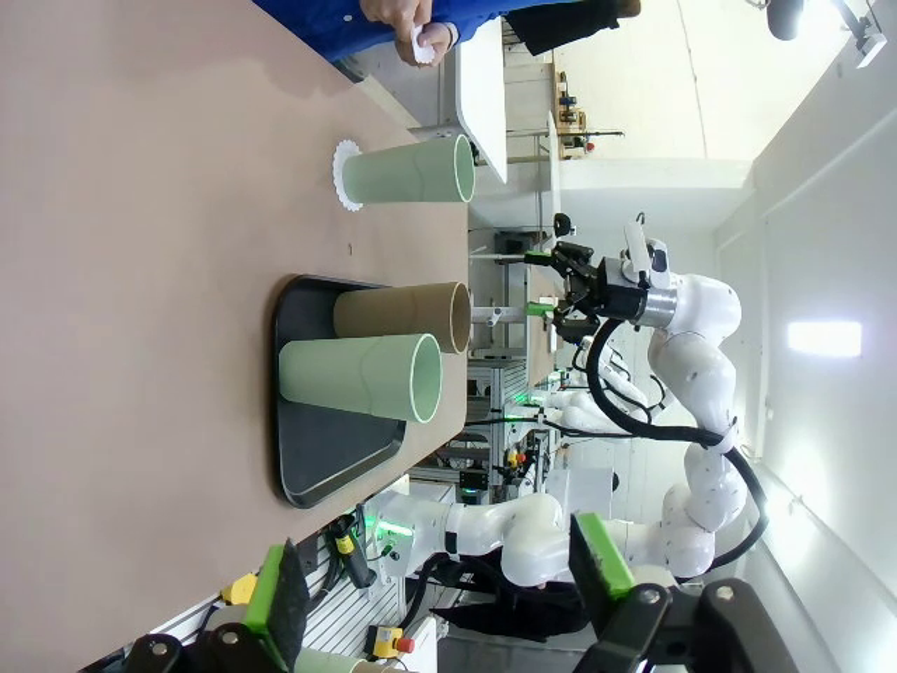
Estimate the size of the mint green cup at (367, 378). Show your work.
Real size ~ 16.2 cm
Edges: (279, 378), (440, 378)
Apparent size = 440 - 279 = 161 px
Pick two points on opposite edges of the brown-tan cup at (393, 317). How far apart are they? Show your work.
Real size ~ 16.4 cm
Edges: (334, 317), (470, 317)
Apparent size = 470 - 334 = 136 px
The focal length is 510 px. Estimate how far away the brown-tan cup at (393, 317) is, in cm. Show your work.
Depth = focal length * real size / apparent size = 510 * 16.4 / 136 = 61.5 cm
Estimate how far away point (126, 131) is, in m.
0.293
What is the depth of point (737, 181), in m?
3.542
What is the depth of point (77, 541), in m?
0.274
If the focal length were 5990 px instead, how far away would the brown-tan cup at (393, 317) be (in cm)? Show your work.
Depth = focal length * real size / apparent size = 5990 * 16.4 / 136 = 722.3 cm
